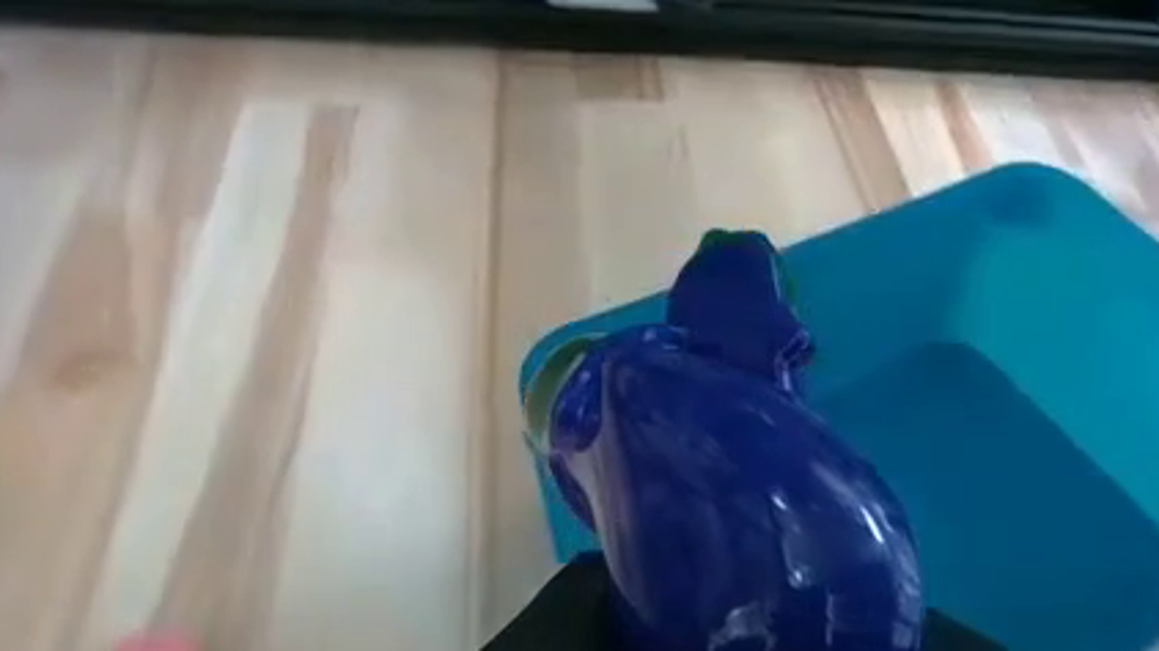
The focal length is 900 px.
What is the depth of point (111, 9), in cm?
35.8
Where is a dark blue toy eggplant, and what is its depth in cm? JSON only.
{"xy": [745, 537], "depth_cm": 7.6}
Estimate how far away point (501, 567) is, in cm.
24.1
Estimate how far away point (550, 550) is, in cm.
24.5
